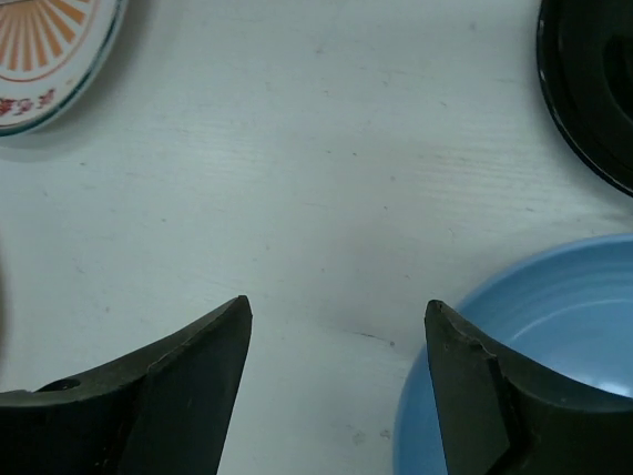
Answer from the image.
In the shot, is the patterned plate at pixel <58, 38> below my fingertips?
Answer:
No.
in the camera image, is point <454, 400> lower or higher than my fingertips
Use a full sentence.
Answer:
Point <454, 400> is lower in the camera image.
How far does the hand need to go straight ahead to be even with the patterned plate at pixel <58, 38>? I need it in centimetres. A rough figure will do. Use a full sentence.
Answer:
The approach-axis offset between the TCP and the patterned plate at pixel <58, 38> is 20 cm.
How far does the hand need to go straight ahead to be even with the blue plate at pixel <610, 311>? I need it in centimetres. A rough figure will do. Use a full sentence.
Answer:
The approach-axis offset between the TCP and the blue plate at pixel <610, 311> is 2 cm.
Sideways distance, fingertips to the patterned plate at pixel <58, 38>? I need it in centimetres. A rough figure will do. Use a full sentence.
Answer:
The left/right gap between the gripper fingers and the patterned plate at pixel <58, 38> measures 18 cm left.
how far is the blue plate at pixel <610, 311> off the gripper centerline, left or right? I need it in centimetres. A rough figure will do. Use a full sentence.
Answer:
The lateral offset of the blue plate at pixel <610, 311> from the gripper fingertips is 12 cm right.
